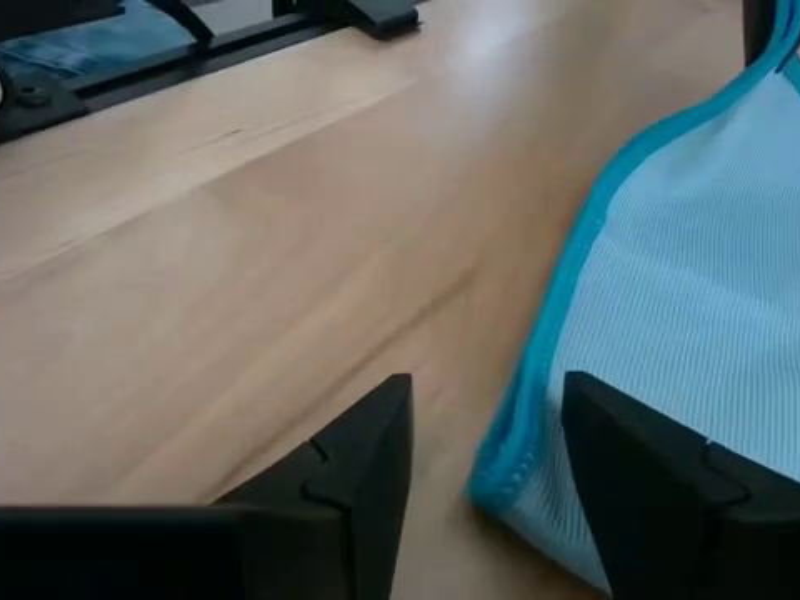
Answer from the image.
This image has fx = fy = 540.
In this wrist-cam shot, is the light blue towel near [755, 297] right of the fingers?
Yes
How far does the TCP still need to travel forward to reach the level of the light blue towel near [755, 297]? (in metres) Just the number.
0.050
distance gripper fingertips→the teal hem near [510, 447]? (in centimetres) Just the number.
1.4
